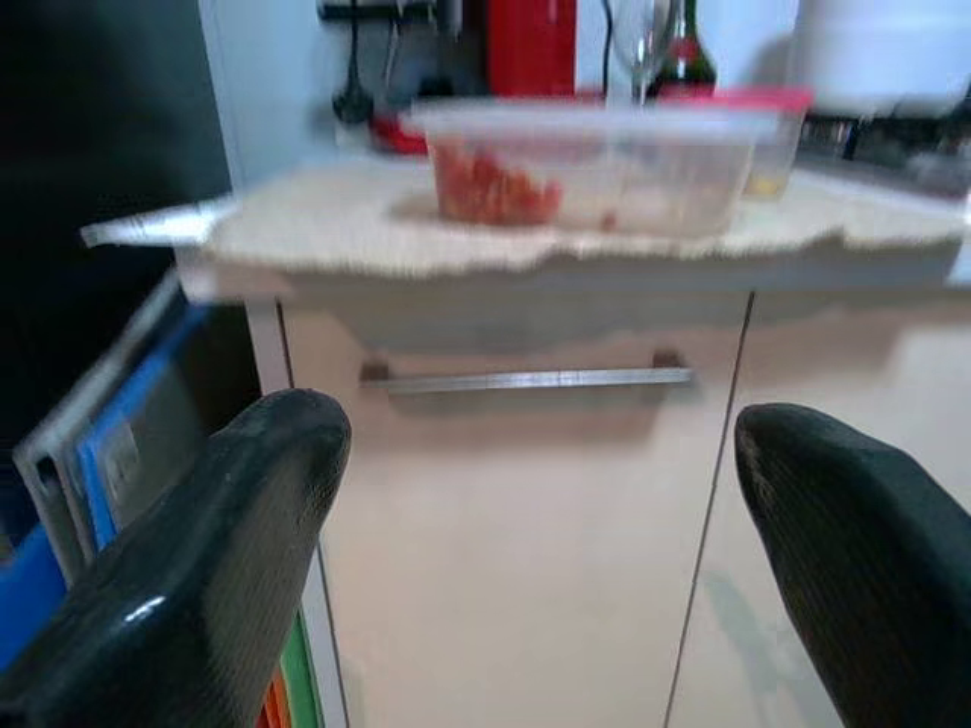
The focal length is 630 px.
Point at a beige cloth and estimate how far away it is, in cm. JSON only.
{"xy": [349, 219], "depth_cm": 37.4}
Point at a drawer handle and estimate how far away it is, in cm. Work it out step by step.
Position in the image: (669, 370)
Edge pixels: (360, 378), (689, 370)
Span in the image = √((689 - 360)² + (378 - 370)²) = 329 px
Physical span ≈ 20.9 cm
Distance = focal length × physical span / span in the image = 630 × 20.9 / 329 = 40.0 cm
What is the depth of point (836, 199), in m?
0.426
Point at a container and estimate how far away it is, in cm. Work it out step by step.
Position in the image: (518, 163)
Edge pixels: (431, 158), (747, 175)
Span in the image = √((747 - 431)² + (175 - 158)²) = 316 px
Physical span ≈ 16.1 cm
Distance = focal length × physical span / span in the image = 630 × 16.1 / 316 = 32.1 cm
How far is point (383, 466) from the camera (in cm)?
42.4
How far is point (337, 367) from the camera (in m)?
0.386
